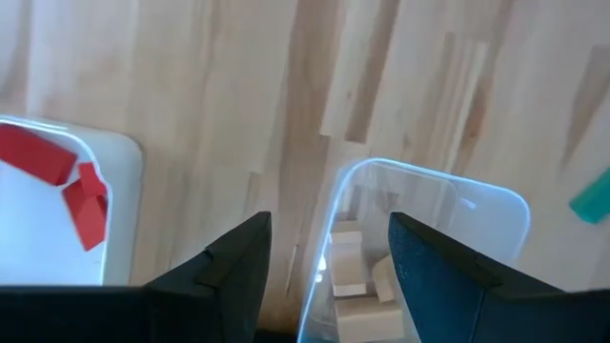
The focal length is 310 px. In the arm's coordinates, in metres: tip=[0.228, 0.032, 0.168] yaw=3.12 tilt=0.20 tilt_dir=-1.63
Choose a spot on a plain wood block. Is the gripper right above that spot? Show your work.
Plain wood block: pixel (369, 318)
Going straight down, the gripper lands at: (317, 166)
Error right in the picture ~ 0.047 m
Error up in the picture ~ -0.140 m
Picture right, in the arm's axes = (cos(yaw), sin(yaw)) = (cos(3.12), sin(3.12)) = (-1.000, 0.022)
Picture up, in the arm's axes = (-sin(yaw), cos(yaw)) = (-0.022, -1.000)
Move = error right * picture right + error up * picture up = 0.047 * (-1.000, 0.022) + (-0.140) * (-0.022, -1.000) = (-0.044, 0.141) m
Target = tip + move = (0.228, 0.032) + (-0.044, 0.141) = (0.184, 0.173) m
Distance to move = sqrt((-0.044)**2 + 0.141**2) = 0.148 m
Lined up (within 0.02 m)? 0.148 >= 0.02, so no
